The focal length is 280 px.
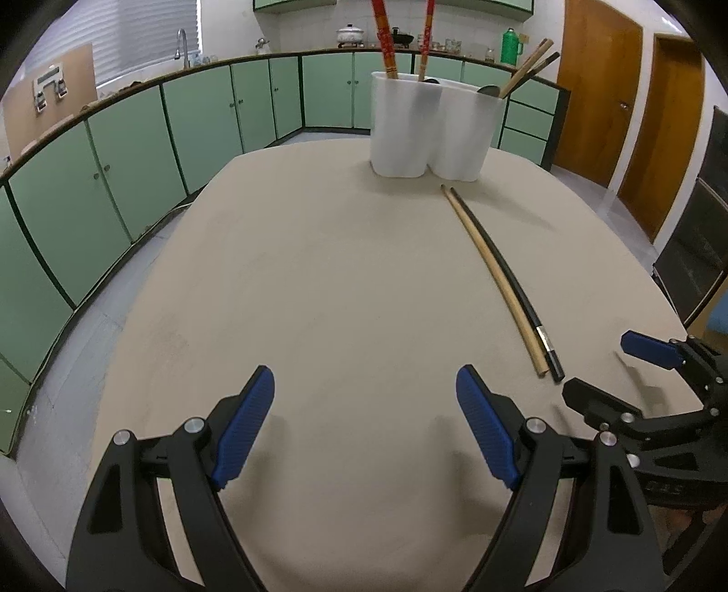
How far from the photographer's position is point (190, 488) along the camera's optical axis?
0.046 metres

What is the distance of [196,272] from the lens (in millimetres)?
198

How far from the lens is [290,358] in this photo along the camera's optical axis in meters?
0.152

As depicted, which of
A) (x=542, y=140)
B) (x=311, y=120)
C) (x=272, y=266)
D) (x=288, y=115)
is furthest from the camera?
(x=311, y=120)

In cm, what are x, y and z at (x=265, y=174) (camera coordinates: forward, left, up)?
(31.8, 12.9, 16.0)

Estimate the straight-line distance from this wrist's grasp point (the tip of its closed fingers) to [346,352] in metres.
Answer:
0.028

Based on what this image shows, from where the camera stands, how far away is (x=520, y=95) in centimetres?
136.4

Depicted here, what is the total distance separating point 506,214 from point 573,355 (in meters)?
0.174

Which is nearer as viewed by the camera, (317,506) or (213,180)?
(317,506)

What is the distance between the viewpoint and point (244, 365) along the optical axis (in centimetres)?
14.7

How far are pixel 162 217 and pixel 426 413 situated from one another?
5.027ft

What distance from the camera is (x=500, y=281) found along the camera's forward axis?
0.192 metres

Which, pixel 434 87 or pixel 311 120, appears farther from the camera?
pixel 311 120

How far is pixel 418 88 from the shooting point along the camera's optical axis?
21.4 cm

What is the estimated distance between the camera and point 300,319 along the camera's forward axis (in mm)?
170

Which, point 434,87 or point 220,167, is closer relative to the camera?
point 434,87

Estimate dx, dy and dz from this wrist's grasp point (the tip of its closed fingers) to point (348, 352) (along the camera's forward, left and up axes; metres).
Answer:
(0.025, 0.010, 0.004)

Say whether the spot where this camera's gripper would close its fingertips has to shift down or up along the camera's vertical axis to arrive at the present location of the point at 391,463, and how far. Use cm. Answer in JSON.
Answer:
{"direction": "down", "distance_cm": 4.2}

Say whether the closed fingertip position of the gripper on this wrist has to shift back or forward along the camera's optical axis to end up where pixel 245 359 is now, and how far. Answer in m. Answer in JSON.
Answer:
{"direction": "forward", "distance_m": 0.019}

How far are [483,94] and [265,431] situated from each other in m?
0.345

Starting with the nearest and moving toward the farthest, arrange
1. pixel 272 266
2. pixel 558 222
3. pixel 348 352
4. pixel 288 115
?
pixel 348 352 < pixel 272 266 < pixel 558 222 < pixel 288 115

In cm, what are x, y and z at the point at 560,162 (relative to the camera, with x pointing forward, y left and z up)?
(198.5, -189.7, 132.3)

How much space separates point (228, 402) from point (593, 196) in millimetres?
2624

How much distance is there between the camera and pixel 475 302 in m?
0.182

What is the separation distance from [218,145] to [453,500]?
70.27 inches

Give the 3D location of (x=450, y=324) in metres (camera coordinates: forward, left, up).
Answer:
(0.170, -0.053, -0.016)

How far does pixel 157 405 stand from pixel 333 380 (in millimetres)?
111
